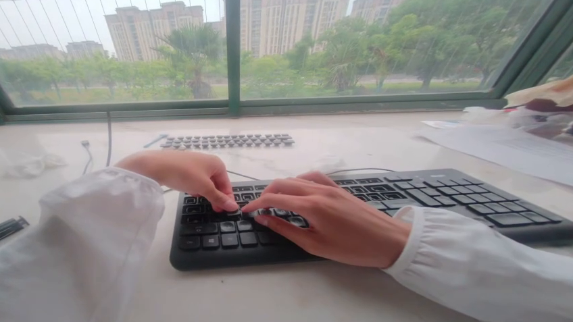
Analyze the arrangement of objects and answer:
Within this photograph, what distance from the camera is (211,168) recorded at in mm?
232

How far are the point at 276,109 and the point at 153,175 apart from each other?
0.692 m

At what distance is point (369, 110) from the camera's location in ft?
3.015

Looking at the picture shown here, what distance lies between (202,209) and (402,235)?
0.632 ft

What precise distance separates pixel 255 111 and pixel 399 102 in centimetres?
53.6

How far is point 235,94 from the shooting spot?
68.3 cm

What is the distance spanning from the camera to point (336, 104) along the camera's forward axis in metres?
0.865

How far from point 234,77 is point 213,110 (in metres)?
0.169

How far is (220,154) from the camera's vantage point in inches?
17.34

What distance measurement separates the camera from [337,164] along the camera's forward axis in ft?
1.225

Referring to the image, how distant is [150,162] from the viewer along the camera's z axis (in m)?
0.157

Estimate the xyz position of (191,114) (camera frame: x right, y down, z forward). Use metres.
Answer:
(-0.361, -0.239, 0.742)

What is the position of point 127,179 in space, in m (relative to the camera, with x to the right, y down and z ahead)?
(-0.121, 0.019, 0.135)

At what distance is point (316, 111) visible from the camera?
0.853 m

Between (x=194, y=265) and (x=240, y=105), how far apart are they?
68.8cm

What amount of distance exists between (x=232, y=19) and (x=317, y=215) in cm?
68.8

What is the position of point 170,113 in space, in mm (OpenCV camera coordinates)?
(-464, -260, 761)

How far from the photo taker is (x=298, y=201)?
0.668ft
